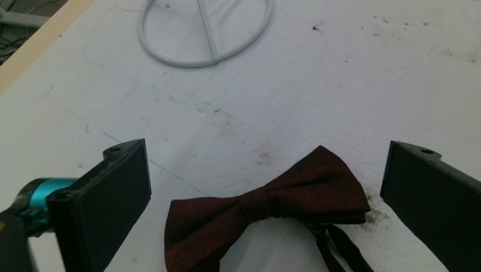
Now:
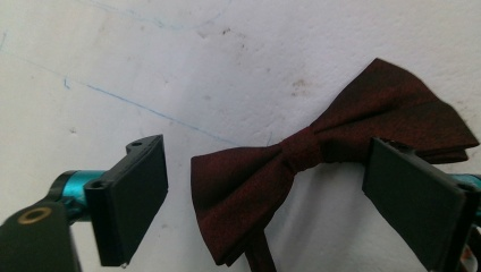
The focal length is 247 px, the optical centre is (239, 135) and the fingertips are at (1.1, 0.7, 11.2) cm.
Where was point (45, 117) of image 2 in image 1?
[61, 152]
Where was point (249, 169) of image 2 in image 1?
[213, 213]
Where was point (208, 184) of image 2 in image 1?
[179, 222]
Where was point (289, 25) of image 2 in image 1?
[263, 114]
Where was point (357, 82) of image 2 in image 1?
[304, 159]
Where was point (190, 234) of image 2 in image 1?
[156, 267]
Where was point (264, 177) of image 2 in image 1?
[223, 220]
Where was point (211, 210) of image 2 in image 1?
[177, 243]
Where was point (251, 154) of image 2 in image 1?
[217, 202]
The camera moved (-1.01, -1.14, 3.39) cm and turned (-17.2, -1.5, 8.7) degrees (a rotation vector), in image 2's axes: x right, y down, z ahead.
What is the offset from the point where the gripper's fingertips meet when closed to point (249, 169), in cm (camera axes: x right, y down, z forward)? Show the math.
Match in image 1: (213, 213)
Lens distortion: small
Without the rotation = (213, 213) rotated by (17.2, 1.5, -8.7) degrees = (227, 139)
Shift in y = 139 - 169 = -30 px
Pixels from centre = 139 - 135 = 4 px
Depth = (focal length · move down - pixels from centre · move ahead) / shift = (247 · (-1.14) - 4 · 3.39) / (-30) = (-281.58 - 13.56) / (-30) = -295.14 / (-30) = 9.8 cm
Right of the camera = (x - centre x) · depth / focal length = (249 - 239) · 9.8 / 247 = 0.4 cm
Down from the camera = (y - centre y) · depth / focal length = (169 - 135) · 9.8 / 247 = 1.3 cm
From the fingertips = (right, down, depth) - fingertips = (0.4, 1.3, 9.8) - (1.1, 0.7, 11.2) = (-0.7, 0.6, -1.4) cm
If I closed now, would that point be between the fingertips? yes
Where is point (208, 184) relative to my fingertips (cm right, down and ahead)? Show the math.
Match in image 1: (179, 222)
Lens distortion: small
Without the rotation = (179, 222) rotated by (17.2, 1.5, -8.7) degrees = (197, 151)
Shift in y = 151 - 184 = -33 px
Pixels from centre = 151 - 135 = 16 px
Depth = (focal length · move down - pixels from centre · move ahead) / shift = (247 · (-1.14) - 16 · 3.39) / (-33) = (-281.58 - 54.24) / (-33) = -335.82 / (-33) = 10.2 cm
Right of the camera = (x - centre x) · depth / focal length = (208 - 239) · 10.2 / 247 = -1.3 cm
Down from the camera = (y - centre y) · depth / focal length = (184 - 135) · 10.2 / 247 = 2.0 cm
From the fingertips = (right, down, depth) - fingertips = (-1.3, 2.0, 10.2) - (1.1, 0.7, 11.2) = (-2.4, 1.3, -1.0) cm
If I closed now, would that point be between the fingertips? maybe
